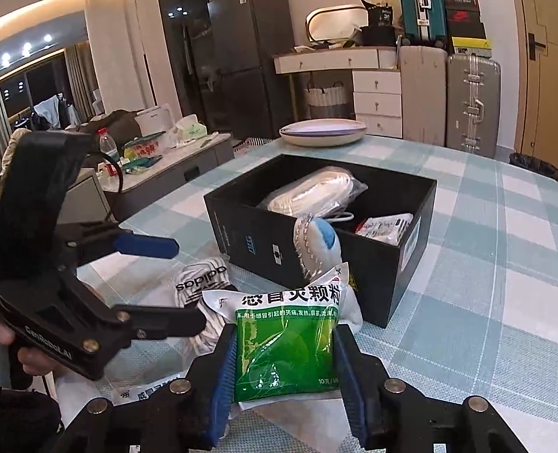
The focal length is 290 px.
the spot at column 227, row 56 depth: 2.20m
distant one of the spot at column 366, row 121, the spot at column 409, row 348: the spot at column 366, row 121
distant one of the spot at column 116, row 95, the spot at column 433, row 73: the spot at column 116, row 95
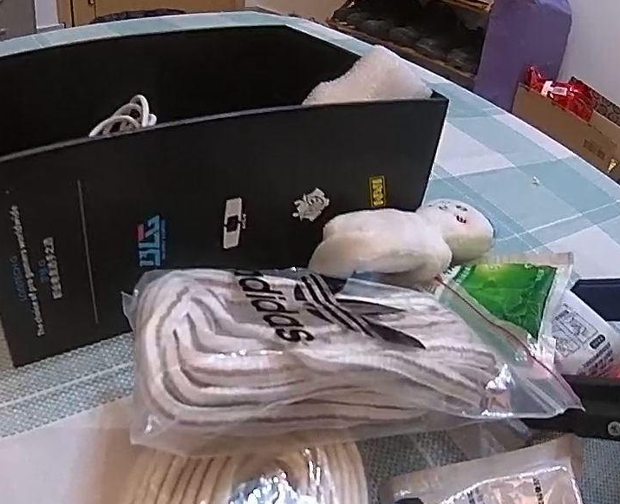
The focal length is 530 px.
the spot at column 108, row 114 depth: 0.24m
distant one of the spot at column 229, row 132, the spot at column 147, row 393: the spot at column 229, row 132
distant one of the spot at column 598, row 240, the spot at column 27, row 72: the spot at column 598, row 240
